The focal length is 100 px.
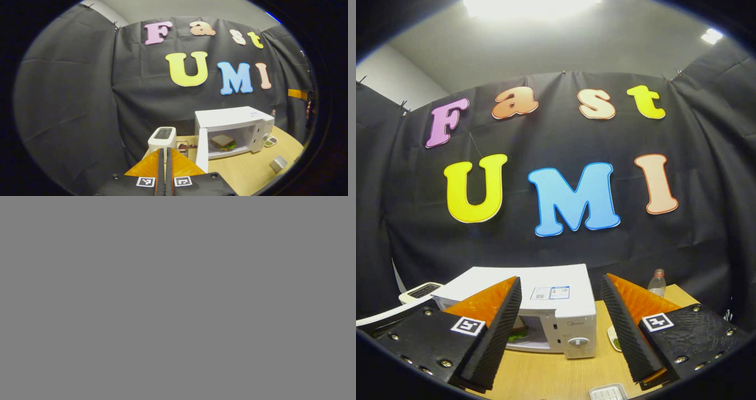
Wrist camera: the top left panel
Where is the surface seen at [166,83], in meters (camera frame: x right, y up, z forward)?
(-0.057, 0.133, 0.801)

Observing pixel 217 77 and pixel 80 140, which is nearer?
pixel 80 140

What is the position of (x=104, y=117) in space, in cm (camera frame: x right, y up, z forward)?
(-51.1, -16.2, 61.3)

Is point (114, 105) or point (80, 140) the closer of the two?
point (80, 140)

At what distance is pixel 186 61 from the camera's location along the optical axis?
80.5 centimetres

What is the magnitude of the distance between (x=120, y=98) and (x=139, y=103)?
19.2cm

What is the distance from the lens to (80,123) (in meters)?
0.400

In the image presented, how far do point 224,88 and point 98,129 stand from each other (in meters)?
1.053

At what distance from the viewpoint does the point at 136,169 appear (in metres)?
0.074

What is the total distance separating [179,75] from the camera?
0.799m

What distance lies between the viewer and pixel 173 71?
2.621 ft

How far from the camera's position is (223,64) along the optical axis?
782 millimetres

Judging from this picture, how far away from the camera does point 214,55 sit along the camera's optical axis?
2.580 feet

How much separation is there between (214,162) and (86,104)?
87.1cm

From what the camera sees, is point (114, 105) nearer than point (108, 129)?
No

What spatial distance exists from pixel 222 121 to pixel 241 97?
546 millimetres

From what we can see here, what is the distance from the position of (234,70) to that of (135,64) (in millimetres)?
880

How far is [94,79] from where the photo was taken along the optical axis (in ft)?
1.809

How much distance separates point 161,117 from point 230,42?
104.3 cm

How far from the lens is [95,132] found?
0.501 meters

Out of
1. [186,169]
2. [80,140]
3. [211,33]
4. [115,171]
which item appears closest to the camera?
[186,169]

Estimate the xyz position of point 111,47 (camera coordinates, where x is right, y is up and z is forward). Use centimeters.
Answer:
(-55.3, 54.8, 70.1)

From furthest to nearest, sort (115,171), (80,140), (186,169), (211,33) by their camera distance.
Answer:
(211,33), (115,171), (80,140), (186,169)
